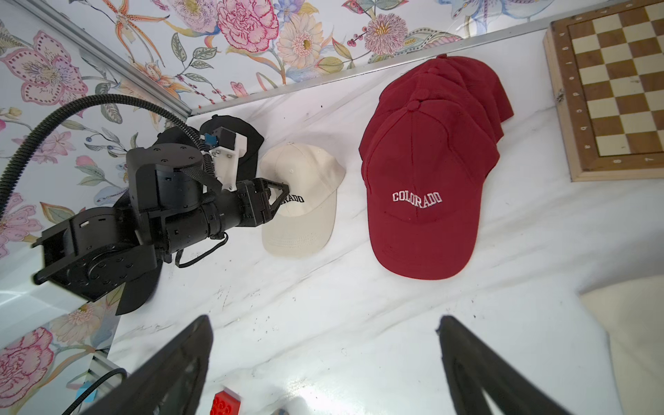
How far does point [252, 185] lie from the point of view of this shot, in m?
0.347 metres
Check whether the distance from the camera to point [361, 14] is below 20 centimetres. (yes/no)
no
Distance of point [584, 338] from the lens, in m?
0.270 metres
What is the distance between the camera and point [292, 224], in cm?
48.7 centimetres
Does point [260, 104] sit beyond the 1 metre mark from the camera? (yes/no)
no
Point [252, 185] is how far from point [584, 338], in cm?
45.1 centimetres
